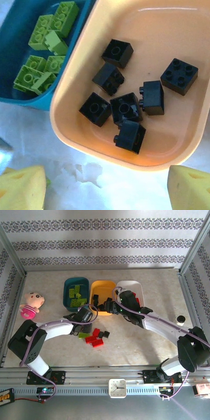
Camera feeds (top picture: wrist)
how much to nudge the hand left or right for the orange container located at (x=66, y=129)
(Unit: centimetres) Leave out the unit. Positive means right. -4.4
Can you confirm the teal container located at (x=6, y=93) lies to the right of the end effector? no
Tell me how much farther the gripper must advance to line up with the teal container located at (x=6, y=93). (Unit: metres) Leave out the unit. 0.246
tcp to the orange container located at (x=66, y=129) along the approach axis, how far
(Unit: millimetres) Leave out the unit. 129
